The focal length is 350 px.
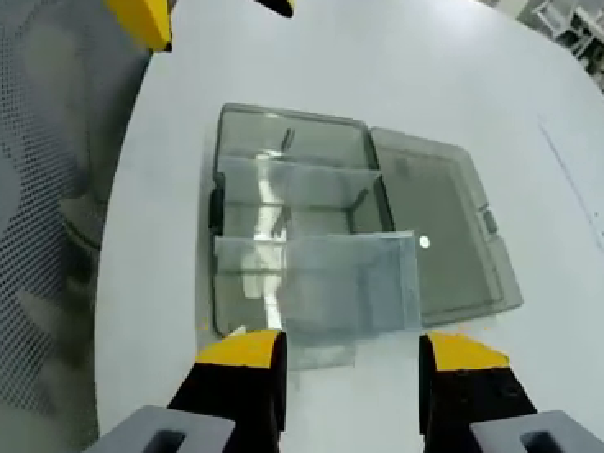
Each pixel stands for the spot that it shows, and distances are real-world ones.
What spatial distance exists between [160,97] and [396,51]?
322 millimetres

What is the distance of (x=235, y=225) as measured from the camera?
0.246m

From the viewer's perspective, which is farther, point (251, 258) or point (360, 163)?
point (360, 163)

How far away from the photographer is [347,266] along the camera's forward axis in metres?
0.215

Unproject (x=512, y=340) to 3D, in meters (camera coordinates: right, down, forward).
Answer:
(0.180, 0.108, 0.255)

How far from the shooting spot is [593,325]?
0.283 metres

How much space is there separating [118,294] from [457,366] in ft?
0.656

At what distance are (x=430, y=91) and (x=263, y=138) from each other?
0.256 meters

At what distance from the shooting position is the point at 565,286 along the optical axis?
0.300 metres

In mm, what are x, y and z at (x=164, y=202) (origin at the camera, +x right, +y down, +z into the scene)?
(-101, -15, 240)

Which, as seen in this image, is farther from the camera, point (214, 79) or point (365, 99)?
point (365, 99)

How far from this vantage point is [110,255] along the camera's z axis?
21.2 cm

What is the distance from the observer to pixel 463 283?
0.234 meters

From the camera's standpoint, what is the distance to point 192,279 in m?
0.221

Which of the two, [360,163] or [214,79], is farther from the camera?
[214,79]

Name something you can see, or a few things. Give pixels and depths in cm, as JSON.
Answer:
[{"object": "box", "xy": [320, 214], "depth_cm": 26.8}]

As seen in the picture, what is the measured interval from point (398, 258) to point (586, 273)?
0.997 ft

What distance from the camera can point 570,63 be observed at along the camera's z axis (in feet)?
2.460
